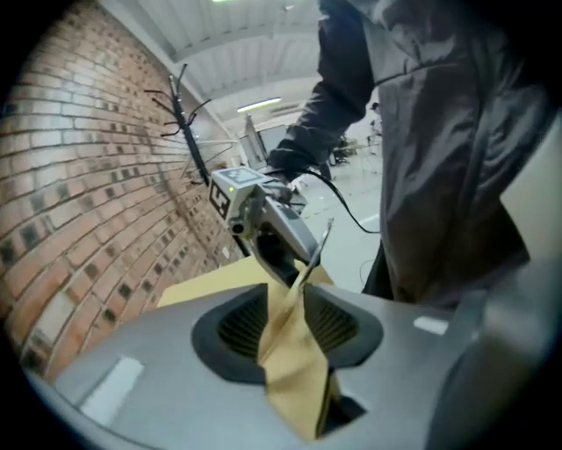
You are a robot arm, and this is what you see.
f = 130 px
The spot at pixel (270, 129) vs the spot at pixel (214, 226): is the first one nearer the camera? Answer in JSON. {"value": false}
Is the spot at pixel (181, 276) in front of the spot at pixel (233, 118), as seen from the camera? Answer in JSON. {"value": true}
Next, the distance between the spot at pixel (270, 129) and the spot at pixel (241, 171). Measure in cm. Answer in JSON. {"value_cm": 318.0}
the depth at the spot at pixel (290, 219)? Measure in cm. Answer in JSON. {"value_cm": 14.5}
